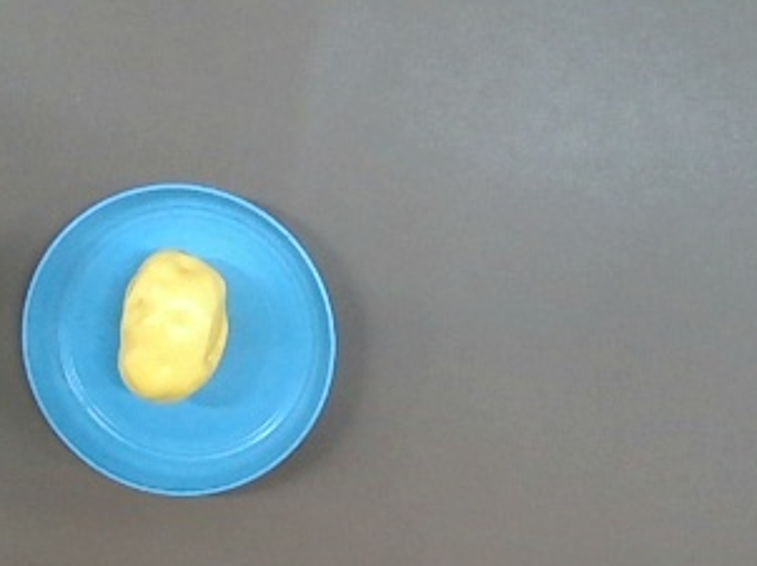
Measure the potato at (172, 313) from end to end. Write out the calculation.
True span ≈ 9.2 cm
Edges: (172, 249), (172, 401)
Apparent span = 401 - 249 = 152 px
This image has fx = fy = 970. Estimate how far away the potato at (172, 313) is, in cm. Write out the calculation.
Distance from the camera = focal length × true span / apparent span = 970 × 9.2 / 152 = 58.7 cm
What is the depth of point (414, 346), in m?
0.625
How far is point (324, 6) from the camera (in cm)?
59.5
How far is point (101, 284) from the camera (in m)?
0.618
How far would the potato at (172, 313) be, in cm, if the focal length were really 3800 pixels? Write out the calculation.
Distance from the camera = focal length × true span / apparent span = 3800 × 9.2 / 152 = 230.0 cm
